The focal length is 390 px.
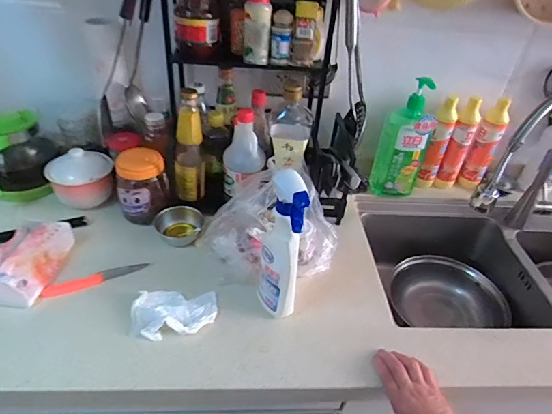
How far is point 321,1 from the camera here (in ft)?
2.59

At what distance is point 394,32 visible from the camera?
2.742 ft

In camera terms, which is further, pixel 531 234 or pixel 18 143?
pixel 531 234

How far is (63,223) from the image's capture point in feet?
2.44

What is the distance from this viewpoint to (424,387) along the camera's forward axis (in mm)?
566

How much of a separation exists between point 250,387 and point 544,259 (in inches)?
35.19

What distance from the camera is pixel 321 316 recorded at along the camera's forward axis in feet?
2.30

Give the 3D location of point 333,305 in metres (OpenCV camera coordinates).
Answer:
(0.107, 0.182, 0.722)

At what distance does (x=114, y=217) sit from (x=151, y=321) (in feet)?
0.99

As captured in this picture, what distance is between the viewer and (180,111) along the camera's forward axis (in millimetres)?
750

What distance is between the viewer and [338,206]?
854 millimetres

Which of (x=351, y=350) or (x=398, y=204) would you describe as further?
(x=398, y=204)

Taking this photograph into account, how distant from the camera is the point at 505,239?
970mm

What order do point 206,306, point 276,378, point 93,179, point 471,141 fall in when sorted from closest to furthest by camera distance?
point 276,378 → point 206,306 → point 93,179 → point 471,141

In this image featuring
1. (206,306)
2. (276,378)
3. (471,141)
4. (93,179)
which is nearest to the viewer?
(276,378)

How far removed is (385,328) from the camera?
0.68 m

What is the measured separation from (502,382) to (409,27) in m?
0.70

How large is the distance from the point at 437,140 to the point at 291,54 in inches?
16.23

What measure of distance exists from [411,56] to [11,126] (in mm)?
874

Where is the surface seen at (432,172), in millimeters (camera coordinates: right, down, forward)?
(397, -88, 994)

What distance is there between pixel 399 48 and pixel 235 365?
0.72 meters

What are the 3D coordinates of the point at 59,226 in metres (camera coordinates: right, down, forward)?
(-0.400, 0.037, 0.736)
